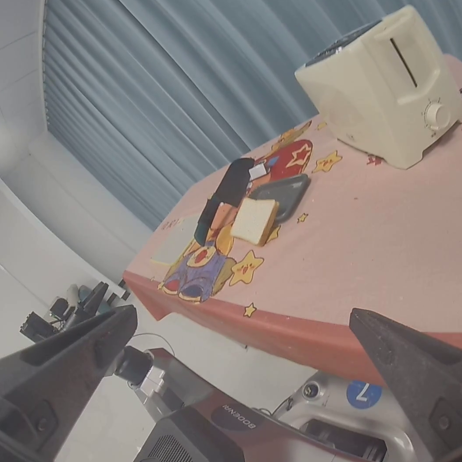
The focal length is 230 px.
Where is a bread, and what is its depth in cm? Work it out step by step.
Position in the image: (256, 221)
Edge pixels: (246, 241), (262, 199)
Span in the image = sqrt((262 - 246)^2 + (241 - 199)^2) = 45 px
True span ≈ 7.6 cm
Depth = focal length * true span / span in the image = 230 * 7.6 / 45 = 38.8 cm
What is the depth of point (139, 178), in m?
2.628
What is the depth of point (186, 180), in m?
2.178
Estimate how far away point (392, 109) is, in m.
0.217
